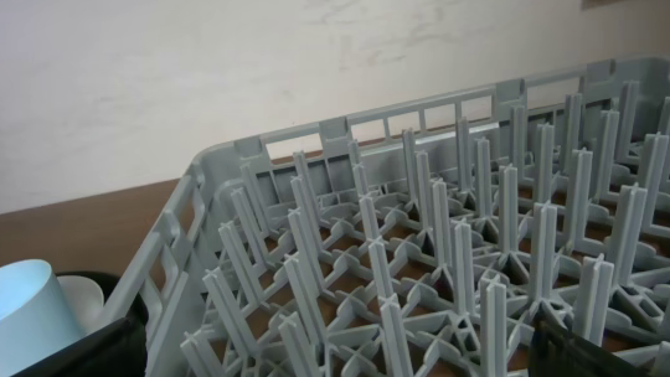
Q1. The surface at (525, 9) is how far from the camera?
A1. The depth is 53.3 centimeters.

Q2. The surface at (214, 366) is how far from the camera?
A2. The depth is 23.5 centimeters.

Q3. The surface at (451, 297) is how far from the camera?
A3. The depth is 30.4 centimeters.

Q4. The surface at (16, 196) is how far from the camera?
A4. The depth is 66.8 centimeters.

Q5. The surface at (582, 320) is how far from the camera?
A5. The depth is 22.5 centimeters.

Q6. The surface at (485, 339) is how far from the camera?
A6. The depth is 21.9 centimeters.

